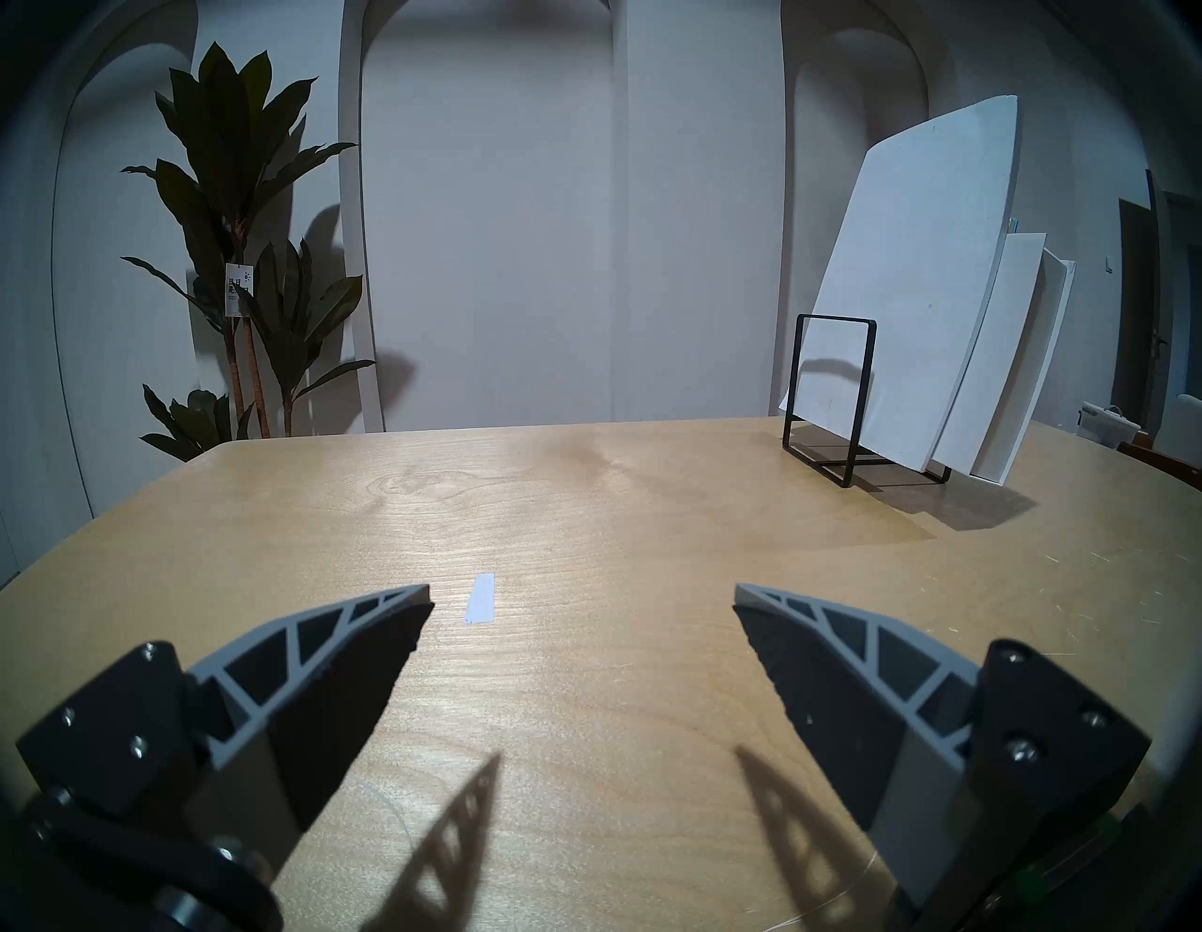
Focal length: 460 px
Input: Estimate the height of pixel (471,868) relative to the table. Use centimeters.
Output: 0 centimetres
